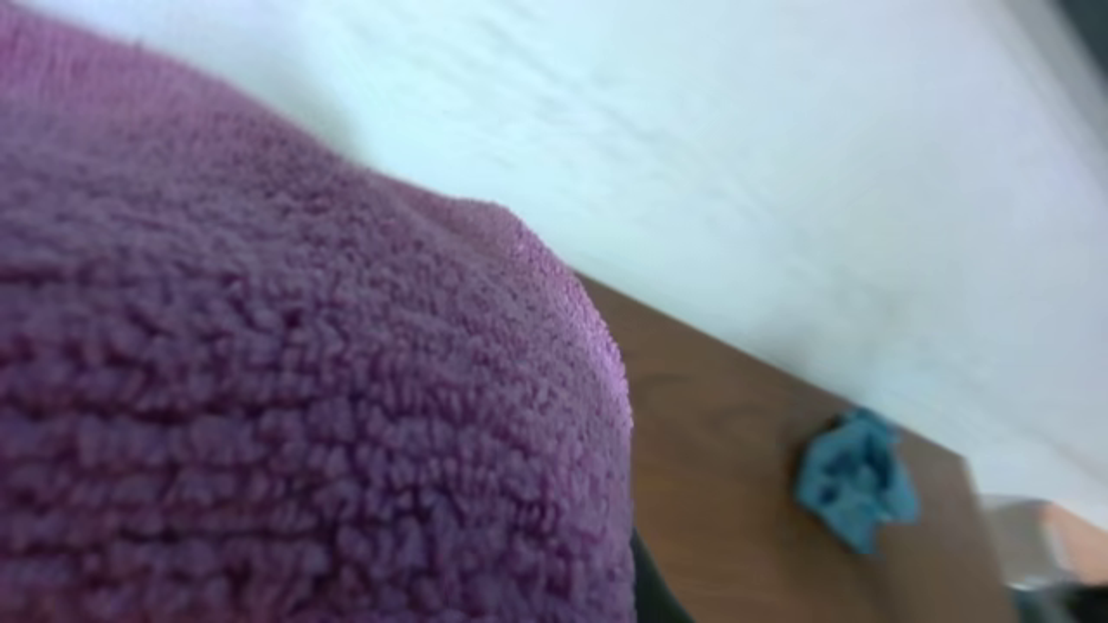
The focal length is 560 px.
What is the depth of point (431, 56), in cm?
39.6
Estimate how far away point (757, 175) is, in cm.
48.4
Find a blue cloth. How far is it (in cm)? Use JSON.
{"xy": [856, 490], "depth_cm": 65.1}
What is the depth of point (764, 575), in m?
0.551
